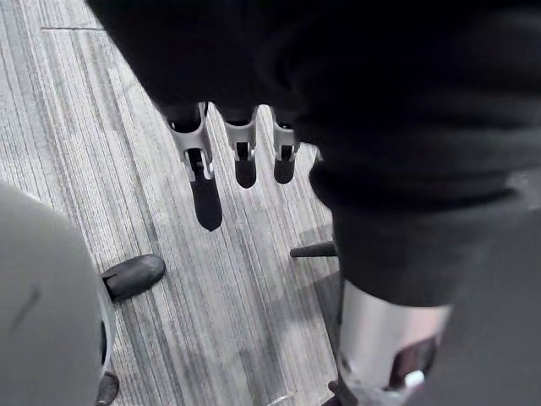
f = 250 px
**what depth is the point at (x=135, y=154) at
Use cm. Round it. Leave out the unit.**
56

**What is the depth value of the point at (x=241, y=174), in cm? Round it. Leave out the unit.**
19

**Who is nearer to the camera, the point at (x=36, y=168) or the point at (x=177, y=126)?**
point at (x=177, y=126)

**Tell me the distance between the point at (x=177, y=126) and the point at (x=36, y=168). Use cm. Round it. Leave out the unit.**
57

